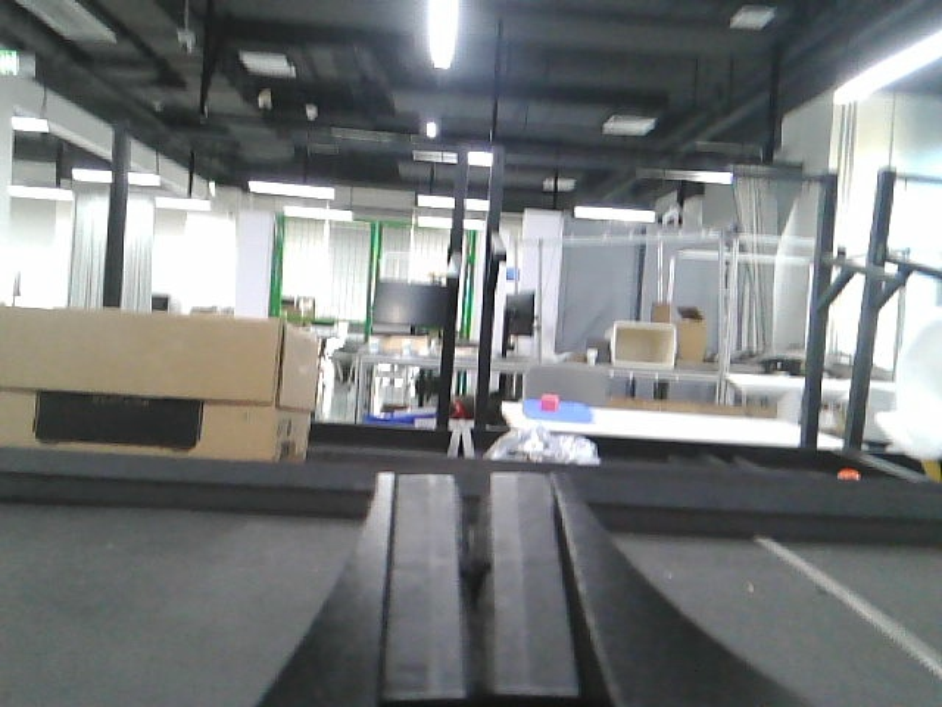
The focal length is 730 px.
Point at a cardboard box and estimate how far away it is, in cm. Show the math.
Position in the image: (93, 379)
Edges: (153, 452), (160, 314)
Size in pixels = √((160 - 153)² + (452 - 314)²) = 138 px
Actual size ≈ 20.7 cm
Distance = focal length × actual size / size in pixels = 730 × 20.7 / 138 = 109.5 cm
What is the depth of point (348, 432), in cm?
180.1
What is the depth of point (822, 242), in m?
2.057
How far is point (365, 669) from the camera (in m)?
0.073
